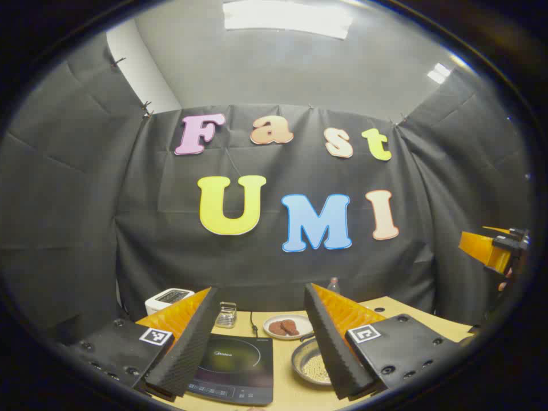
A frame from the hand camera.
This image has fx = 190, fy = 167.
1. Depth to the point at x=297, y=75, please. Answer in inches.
It's about 68.6 in away.
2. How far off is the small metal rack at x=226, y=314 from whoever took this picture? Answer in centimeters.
About 62.0 cm.
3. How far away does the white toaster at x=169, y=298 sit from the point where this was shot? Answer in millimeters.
The white toaster at x=169, y=298 sits about 505 mm away.
